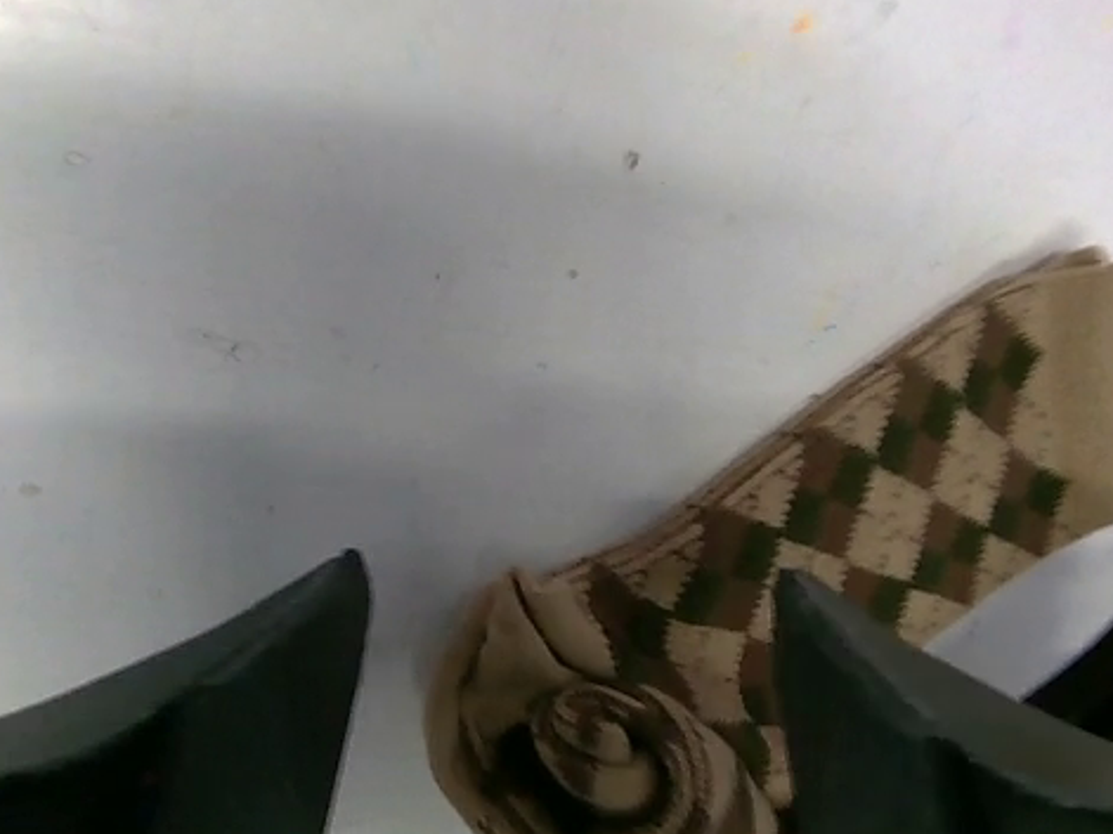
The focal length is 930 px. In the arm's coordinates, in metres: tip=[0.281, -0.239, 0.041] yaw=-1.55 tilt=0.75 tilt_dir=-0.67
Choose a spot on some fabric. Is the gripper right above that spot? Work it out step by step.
Fabric: at (601, 709)
Spot straight below the gripper: (486, 517)
Offset right in the picture ≈ 0.009 m
Offset up in the picture ≈ -0.030 m
Picture right, in the arm's axes = (cos(yaw), sin(yaw)) = (cos(-1.55), sin(-1.55)) = (0.021, -1.000)
Picture up, in the arm's axes = (-sin(yaw), cos(yaw)) = (1.000, 0.021)
Move = offset right · picture right + offset up · picture up = 0.009 · (0.021, -1.000) + (-0.030) · (1.000, 0.021) = (-0.030, -0.010) m
New position = tip + move = (0.281, -0.239) + (-0.030, -0.010) = (0.251, -0.249) m
Distance to move = √((-0.030)² + (-0.010)²) = 0.032 m
Lined up (within 0.02 m)? 0.032 ≥ 0.02, so no
